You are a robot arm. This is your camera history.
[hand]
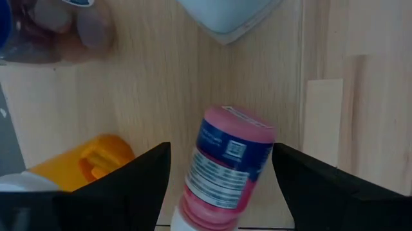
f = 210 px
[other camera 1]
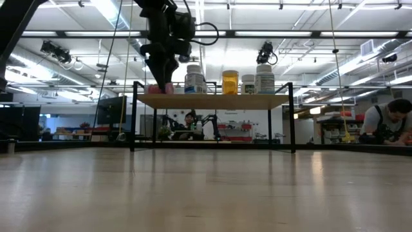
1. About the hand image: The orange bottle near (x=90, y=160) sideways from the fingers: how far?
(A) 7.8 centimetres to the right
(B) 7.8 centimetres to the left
B
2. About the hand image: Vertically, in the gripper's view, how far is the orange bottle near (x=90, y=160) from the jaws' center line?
0.9 centimetres down.
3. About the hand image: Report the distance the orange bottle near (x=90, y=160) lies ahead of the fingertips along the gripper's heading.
0.7 centimetres.
